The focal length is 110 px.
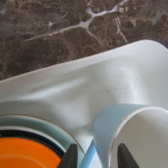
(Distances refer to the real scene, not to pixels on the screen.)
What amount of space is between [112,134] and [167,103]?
5.21 inches

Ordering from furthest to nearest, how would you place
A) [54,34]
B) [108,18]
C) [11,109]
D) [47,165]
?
[108,18], [54,34], [11,109], [47,165]

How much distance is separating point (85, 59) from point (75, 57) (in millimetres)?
83

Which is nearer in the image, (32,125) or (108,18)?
(32,125)

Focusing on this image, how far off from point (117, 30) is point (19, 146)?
0.227m

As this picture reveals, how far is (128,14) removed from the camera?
221 mm

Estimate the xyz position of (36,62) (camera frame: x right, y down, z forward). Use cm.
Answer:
(-7.2, -3.1, 18.4)

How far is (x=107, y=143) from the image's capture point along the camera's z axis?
0.089m

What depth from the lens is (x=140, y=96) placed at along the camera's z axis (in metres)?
0.206

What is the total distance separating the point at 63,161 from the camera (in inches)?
2.91

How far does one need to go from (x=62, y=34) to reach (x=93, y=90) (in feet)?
0.333

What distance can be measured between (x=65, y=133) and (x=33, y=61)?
0.112 metres

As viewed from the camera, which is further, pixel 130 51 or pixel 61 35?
pixel 61 35

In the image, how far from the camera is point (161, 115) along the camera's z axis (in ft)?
0.335

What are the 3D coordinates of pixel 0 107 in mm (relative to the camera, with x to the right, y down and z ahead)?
(-116, 31, 170)

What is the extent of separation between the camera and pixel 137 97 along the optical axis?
20.6 centimetres

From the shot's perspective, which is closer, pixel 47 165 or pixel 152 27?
pixel 47 165

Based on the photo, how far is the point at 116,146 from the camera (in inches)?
6.21

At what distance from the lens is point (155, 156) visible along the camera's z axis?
0.113 m

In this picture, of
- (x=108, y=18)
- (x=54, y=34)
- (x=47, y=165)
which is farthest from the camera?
(x=108, y=18)

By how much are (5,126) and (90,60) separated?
12.6cm

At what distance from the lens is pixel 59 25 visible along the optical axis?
195 mm

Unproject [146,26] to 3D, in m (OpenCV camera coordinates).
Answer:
(0.135, -0.116, 0.226)
